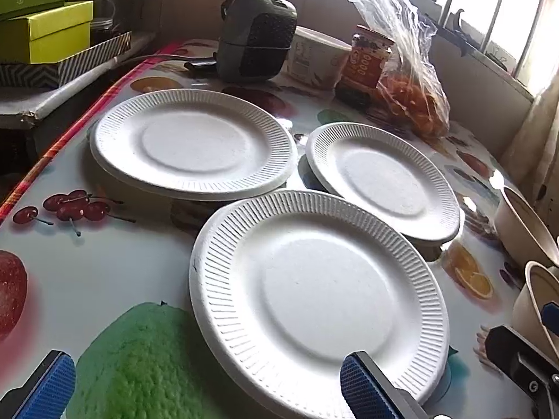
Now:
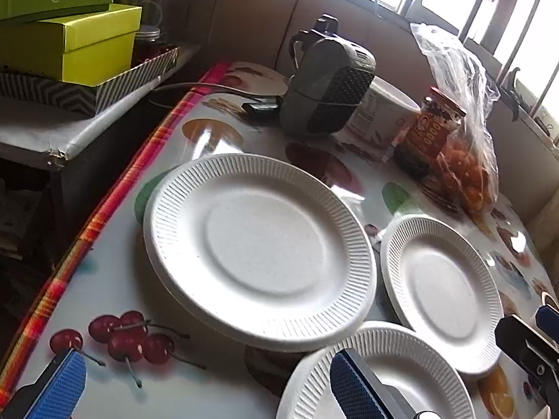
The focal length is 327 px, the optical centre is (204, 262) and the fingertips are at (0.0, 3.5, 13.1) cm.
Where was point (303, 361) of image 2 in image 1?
[221, 208]
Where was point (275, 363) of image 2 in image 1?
[197, 217]
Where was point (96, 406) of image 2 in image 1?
[42, 251]
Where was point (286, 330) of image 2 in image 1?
[207, 188]
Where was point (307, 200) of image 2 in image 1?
[231, 113]
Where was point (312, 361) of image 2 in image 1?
[229, 207]
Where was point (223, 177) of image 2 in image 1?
[158, 106]
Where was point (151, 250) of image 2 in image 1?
[95, 150]
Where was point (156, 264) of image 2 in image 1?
[99, 158]
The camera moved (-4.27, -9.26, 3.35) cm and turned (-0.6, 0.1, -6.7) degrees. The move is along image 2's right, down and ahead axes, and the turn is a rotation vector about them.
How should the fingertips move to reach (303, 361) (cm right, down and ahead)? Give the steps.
Match in image 1: (221, 208)
Lens distortion: small
Without the rotation = (221, 208) rotated by (0.6, -0.1, 6.7) degrees = (227, 207)
Shift in y = 207 - 361 = -154 px
Pixels from centre = 207 - 262 = -55 px
Depth = (focal length · move down - pixels from centre · move ahead) / shift = (327 · (-9.26) - (-55) · 3.35) / (-154) = (-3028.02 - (-184.25)) / (-154) = -2843.77 / (-154) = 18.5 cm
Right of the camera ≈ 6.0 cm
Down from the camera ≈ 6.0 cm
From the fingertips = (right, down, depth) - fingertips = (6.0, 6.0, 18.5) - (0.0, 3.5, 13.1) = (6.0, 2.5, 5.4) cm
Would closing now pinch that exact spot? no
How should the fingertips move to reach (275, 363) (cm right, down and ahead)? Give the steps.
Match in image 1: (197, 217)
Lens distortion: small
Without the rotation = (197, 217) rotated by (0.6, -0.1, 6.7) degrees = (202, 213)
Shift in y = 213 - 363 = -150 px
Pixels from centre = 213 - 262 = -49 px
Depth = (focal length · move down - pixels from centre · move ahead) / shift = (327 · (-9.26) - (-49) · 3.35) / (-150) = (-3028.02 - (-164.15)) / (-150) = -2863.87 / (-150) = 19.1 cm
Right of the camera ≈ 4.3 cm
Down from the camera ≈ 6.2 cm
From the fingertips = (right, down, depth) - fingertips = (4.3, 6.2, 19.1) - (0.0, 3.5, 13.1) = (4.3, 2.7, 6.0) cm
Would closing now pinch that exact spot? no
